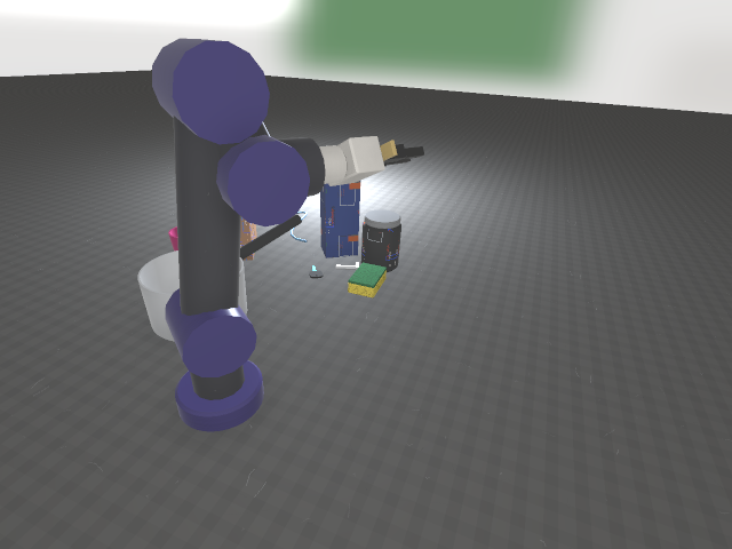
Between the box at pixel (340,220) and pixel (351,251), what's the distance (cm)?
Around 8.5 centimeters, point to point.
Between the jar at pixel (381,238) and the sponge at pixel (367,279), what's the distance (cm)?
Around 10.0 centimeters, point to point.
Between pixel (420,324) and pixel (228,300), what's the distance (cm)?
Around 38.8 centimeters, point to point.
Between pixel (129,337) and pixel (643,227), what's the distance (cm)?
Around 137.1 centimeters, point to point.
Between pixel (237,378) and pixel (252,228), what's the distance (cm)?
Around 48.0 centimeters, point to point.
